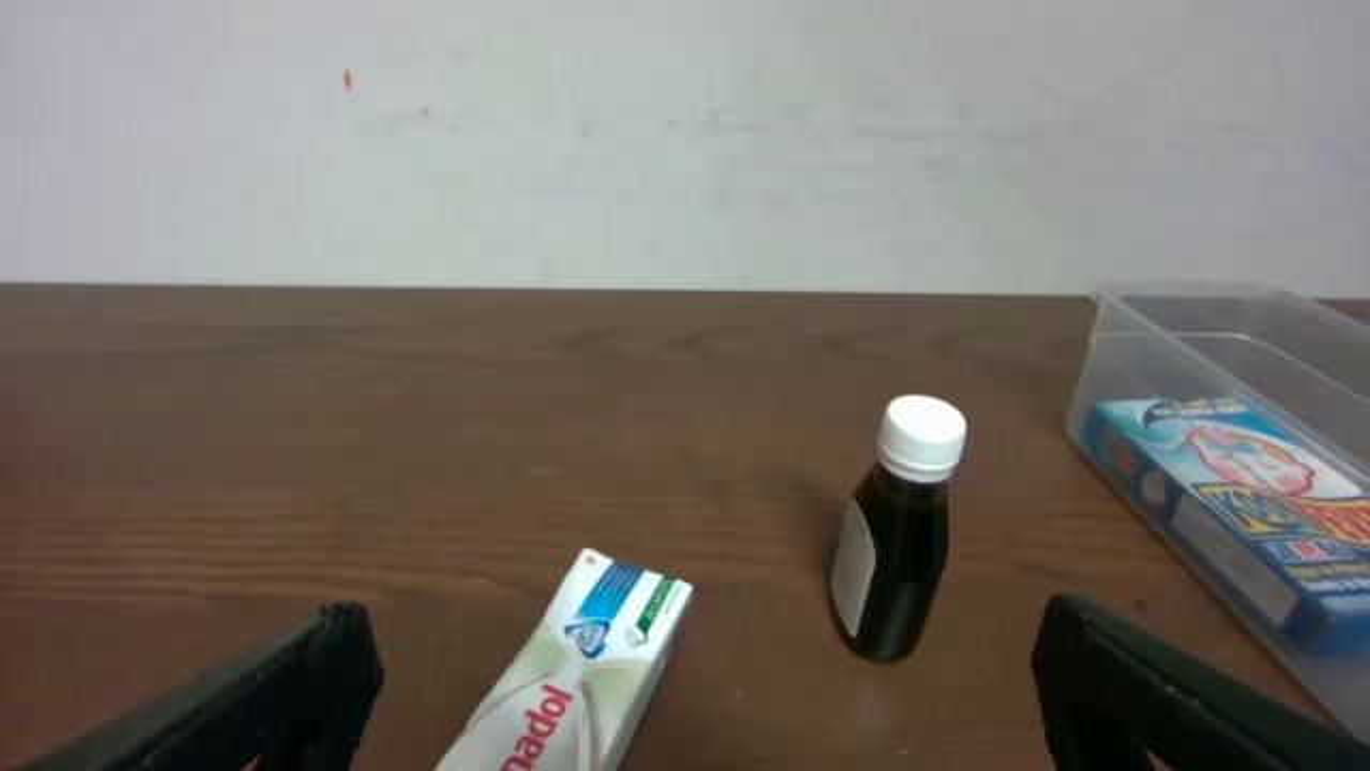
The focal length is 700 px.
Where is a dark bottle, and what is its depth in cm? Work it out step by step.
Location: (891, 542)
Edge pixels: (843, 515), (948, 539)
Apparent size = √((948 - 843)² + (539 - 515)²) = 108 px
Physical size ≈ 4.1 cm
Distance = focal length × physical size / apparent size = 700 × 4.1 / 108 = 26.6 cm
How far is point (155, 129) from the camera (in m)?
0.53
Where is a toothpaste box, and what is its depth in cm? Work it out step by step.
Location: (559, 714)
Edge pixels: (523, 650), (634, 724)
Apparent size = √((634 - 523)² + (724 - 650)²) = 133 px
Physical size ≈ 4.8 cm
Distance = focal length × physical size / apparent size = 700 × 4.8 / 133 = 25.3 cm
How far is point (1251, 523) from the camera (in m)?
0.31
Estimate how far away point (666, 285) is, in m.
0.62
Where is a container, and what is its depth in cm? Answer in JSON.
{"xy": [1221, 407], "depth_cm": 34.1}
